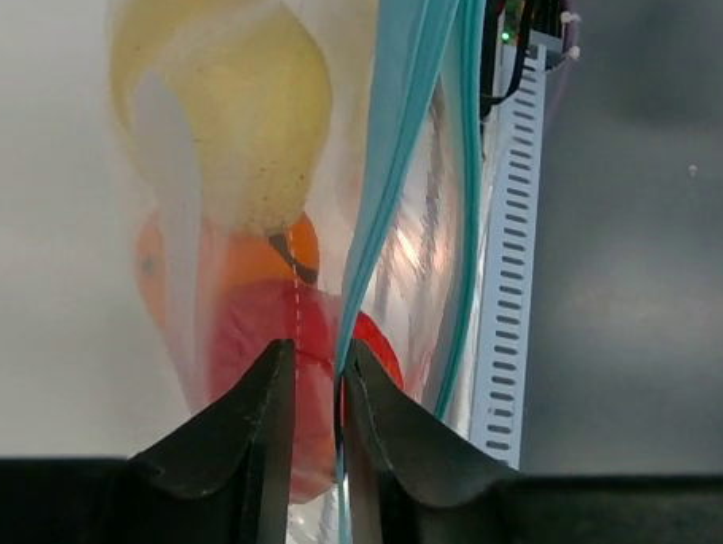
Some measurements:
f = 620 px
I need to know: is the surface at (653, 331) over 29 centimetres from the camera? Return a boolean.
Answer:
True
